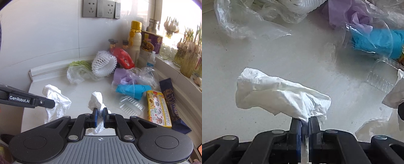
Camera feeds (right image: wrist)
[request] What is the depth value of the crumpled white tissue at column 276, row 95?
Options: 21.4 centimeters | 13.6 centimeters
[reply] 13.6 centimeters
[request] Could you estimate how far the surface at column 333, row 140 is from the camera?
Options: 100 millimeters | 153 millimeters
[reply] 100 millimeters
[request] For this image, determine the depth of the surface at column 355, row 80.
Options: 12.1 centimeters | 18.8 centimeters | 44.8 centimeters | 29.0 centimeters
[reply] 29.0 centimeters
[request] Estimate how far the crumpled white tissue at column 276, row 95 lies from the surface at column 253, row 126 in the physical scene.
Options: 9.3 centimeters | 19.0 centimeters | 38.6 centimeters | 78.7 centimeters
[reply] 9.3 centimeters
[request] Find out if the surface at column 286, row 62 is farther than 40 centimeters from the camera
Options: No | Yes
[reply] No
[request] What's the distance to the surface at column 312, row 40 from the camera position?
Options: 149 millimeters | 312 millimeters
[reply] 312 millimeters
